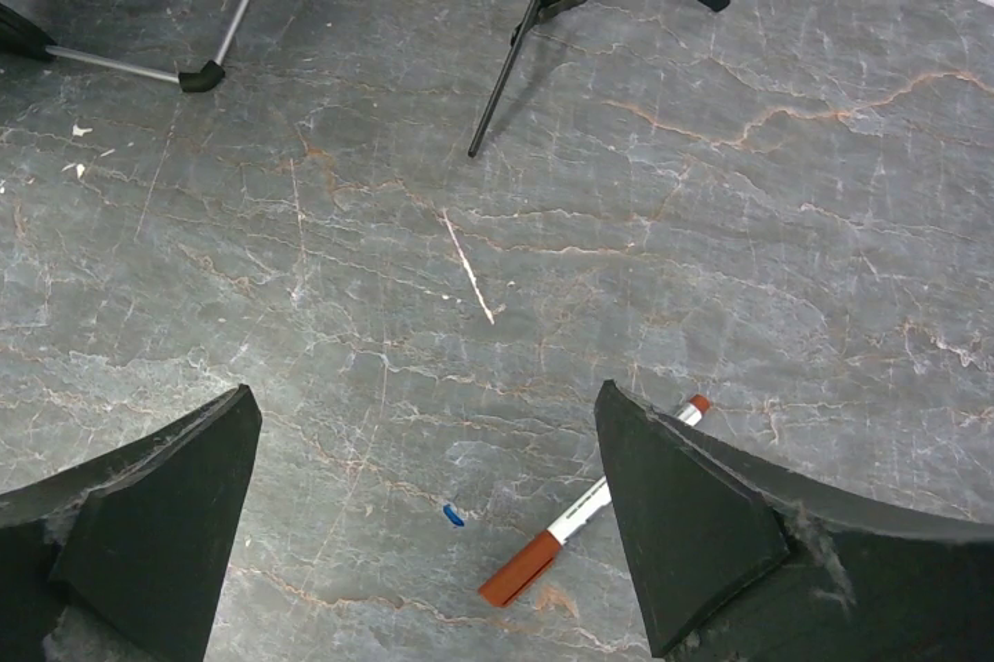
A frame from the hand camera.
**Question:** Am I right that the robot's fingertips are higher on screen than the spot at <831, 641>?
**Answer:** yes

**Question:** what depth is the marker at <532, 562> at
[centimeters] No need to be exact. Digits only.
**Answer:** 27

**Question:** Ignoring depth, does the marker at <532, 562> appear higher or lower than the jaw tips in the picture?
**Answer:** lower

